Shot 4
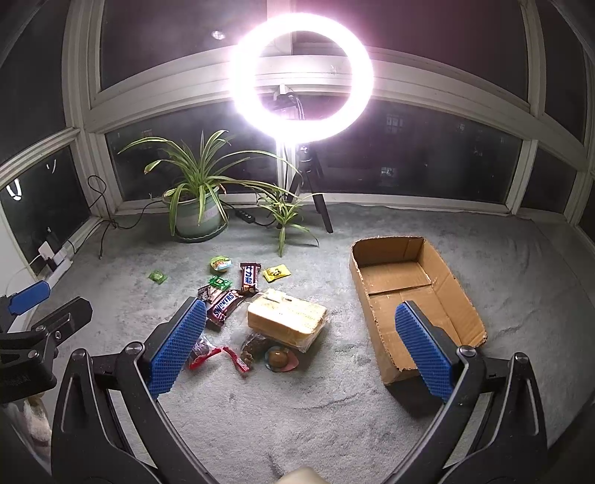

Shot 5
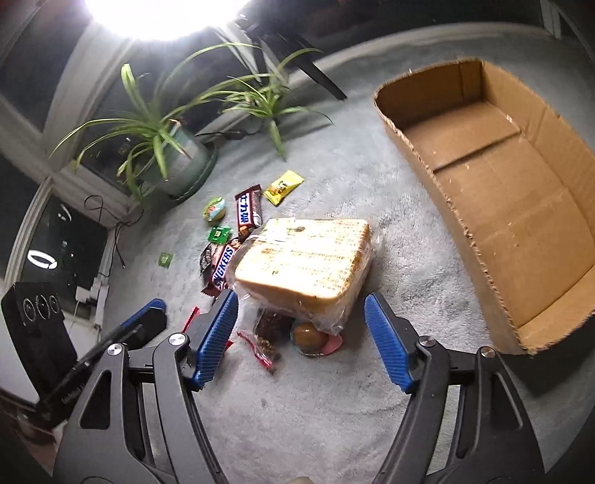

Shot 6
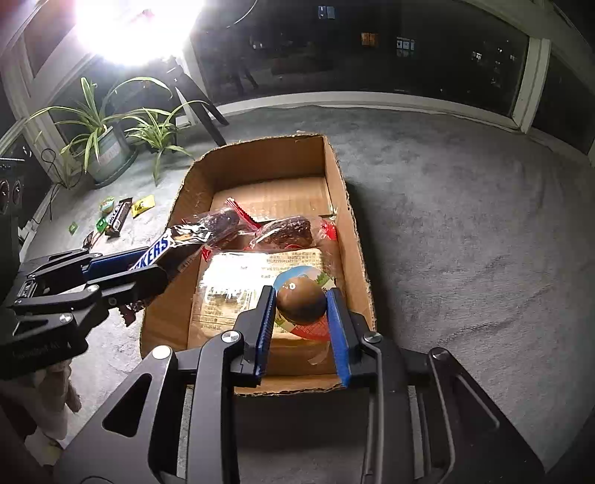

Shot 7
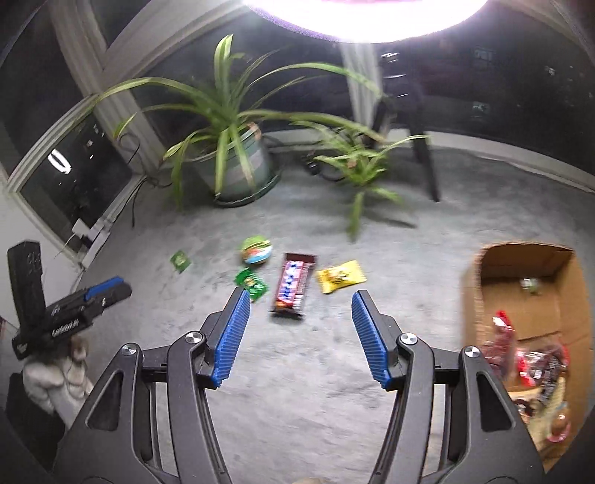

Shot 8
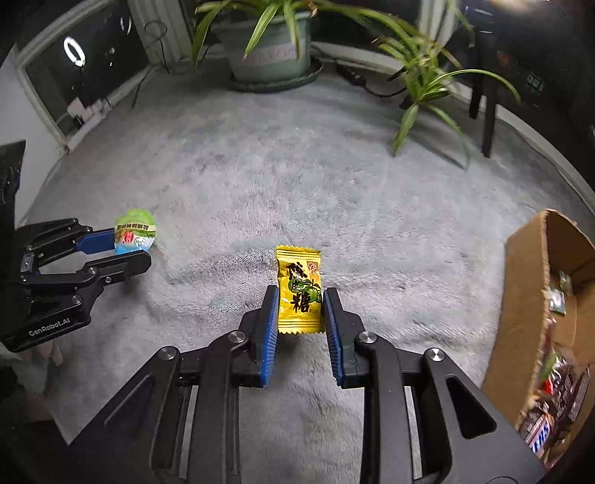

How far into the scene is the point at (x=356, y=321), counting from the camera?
About 9.2 centimetres from the camera.
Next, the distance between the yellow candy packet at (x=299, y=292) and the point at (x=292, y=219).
They're about 7.6 centimetres apart.
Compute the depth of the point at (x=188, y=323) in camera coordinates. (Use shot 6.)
Close to 19.9 centimetres.
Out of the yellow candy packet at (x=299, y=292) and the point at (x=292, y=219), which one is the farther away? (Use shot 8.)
The point at (x=292, y=219) is further away.
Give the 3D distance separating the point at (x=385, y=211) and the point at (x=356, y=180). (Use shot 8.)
Straight line: 3.9 centimetres.
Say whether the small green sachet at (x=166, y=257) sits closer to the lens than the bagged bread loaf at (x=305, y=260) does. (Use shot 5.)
no
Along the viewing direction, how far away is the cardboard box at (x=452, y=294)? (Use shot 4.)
Around 32.6 centimetres.
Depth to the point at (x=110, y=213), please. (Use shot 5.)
Approximately 62.8 centimetres.
